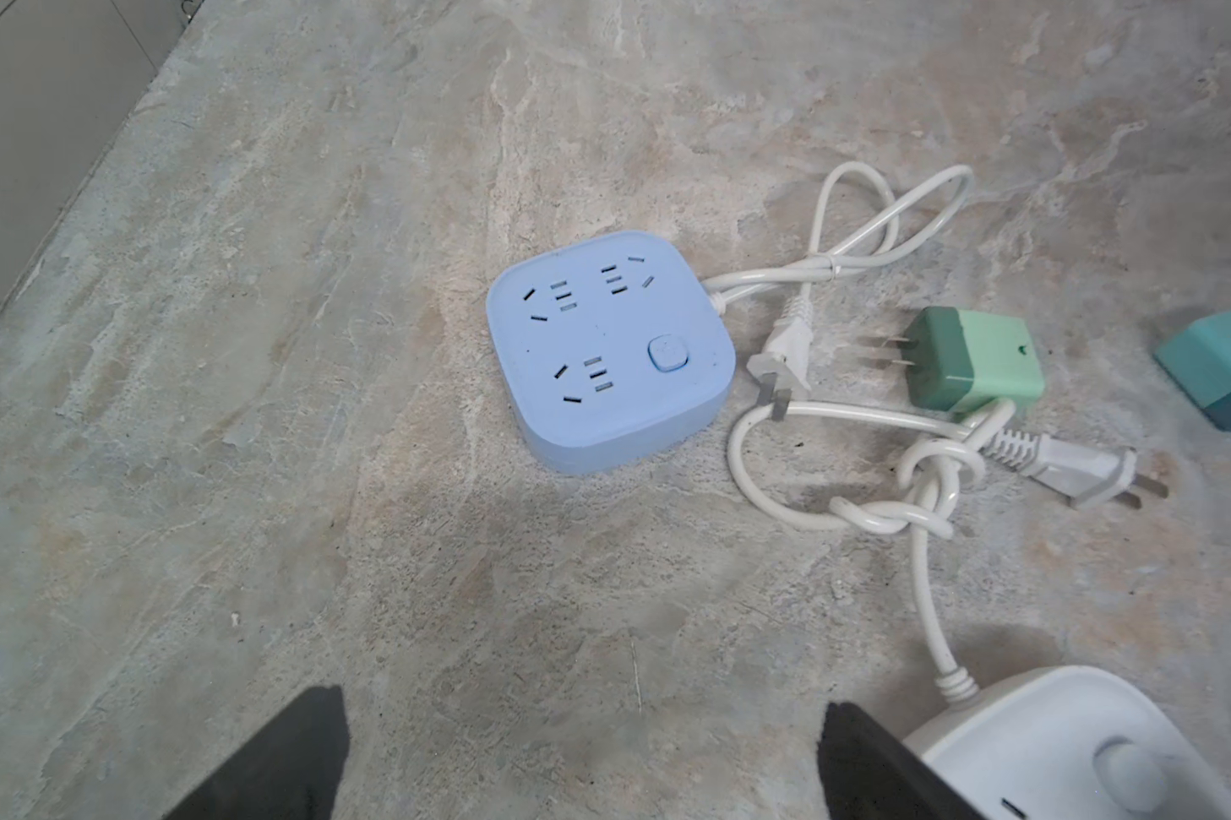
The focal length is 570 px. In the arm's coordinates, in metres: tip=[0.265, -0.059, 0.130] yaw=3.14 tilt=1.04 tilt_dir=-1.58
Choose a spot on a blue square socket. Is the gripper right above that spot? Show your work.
Blue square socket: pixel (610, 348)
Going straight down, the gripper lands at: (575, 751)
Error right in the image ≈ 0.015 m
Error up in the image ≈ 0.137 m
Image right, in the arm's axes = (cos(yaw), sin(yaw)) = (cos(3.14), sin(3.14)) = (-1.000, 0.002)
Image up, in the arm's axes = (-sin(yaw), cos(yaw)) = (-0.002, -1.000)
Move = error right · image right + error up · image up = 0.015 · (-1.000, 0.002) + 0.137 · (-0.002, -1.000) = (-0.015, -0.137) m
New position = tip + move = (0.265, -0.059) + (-0.015, -0.137) = (0.250, -0.196) m
Length of the move = √((-0.015)² + (-0.137)²) = 0.138 m
Lined up (within 0.02 m)? 0.138 ≥ 0.02, so no
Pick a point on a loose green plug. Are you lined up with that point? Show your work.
Loose green plug: pixel (971, 361)
Going straight down, the gripper lands at: (575, 751)
Error right in the image ≈ 0.172 m
Error up in the image ≈ 0.131 m
Image right, in the arm's axes = (cos(yaw), sin(yaw)) = (cos(3.14), sin(3.14)) = (-1.000, 0.002)
Image up, in the arm's axes = (-sin(yaw), cos(yaw)) = (-0.002, -1.000)
Move = error right · image right + error up · image up = 0.172 · (-1.000, 0.002) + 0.131 · (-0.002, -1.000) = (-0.172, -0.131) m
New position = tip + move = (0.265, -0.059) + (-0.172, -0.131) = (0.093, -0.190) m
Length of the move = √((-0.172)² + (-0.131)²) = 0.216 m
Lined up (within 0.02 m)? 0.216 ≥ 0.02, so no
